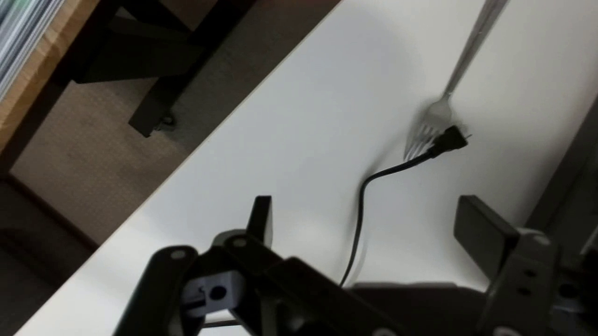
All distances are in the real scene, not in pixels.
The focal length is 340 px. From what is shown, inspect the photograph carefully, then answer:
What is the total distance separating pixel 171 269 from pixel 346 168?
0.315m

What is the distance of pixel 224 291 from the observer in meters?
0.114

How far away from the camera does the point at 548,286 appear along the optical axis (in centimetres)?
8.7

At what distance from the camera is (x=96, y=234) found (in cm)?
135.1

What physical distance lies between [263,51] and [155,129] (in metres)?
0.449

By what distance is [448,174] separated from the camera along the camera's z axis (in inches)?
15.61

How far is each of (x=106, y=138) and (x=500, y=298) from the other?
1371 millimetres

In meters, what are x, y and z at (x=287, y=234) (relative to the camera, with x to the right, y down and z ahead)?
(-0.018, 0.082, 0.432)

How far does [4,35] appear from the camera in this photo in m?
0.364

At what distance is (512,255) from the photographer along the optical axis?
0.332 feet

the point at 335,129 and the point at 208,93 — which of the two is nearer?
the point at 335,129

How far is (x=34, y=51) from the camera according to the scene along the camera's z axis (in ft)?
1.259

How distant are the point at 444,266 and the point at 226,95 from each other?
3.011 ft

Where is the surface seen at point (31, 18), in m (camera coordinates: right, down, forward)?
(-0.286, -0.160, 0.363)

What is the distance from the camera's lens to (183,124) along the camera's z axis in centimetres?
119.2

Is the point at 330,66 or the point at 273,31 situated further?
the point at 273,31

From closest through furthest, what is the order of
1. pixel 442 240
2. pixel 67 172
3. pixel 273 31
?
1. pixel 442 240
2. pixel 273 31
3. pixel 67 172

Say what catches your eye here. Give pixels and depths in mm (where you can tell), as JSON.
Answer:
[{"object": "fork", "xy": [438, 112], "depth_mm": 365}, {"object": "cable", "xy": [360, 210]}]
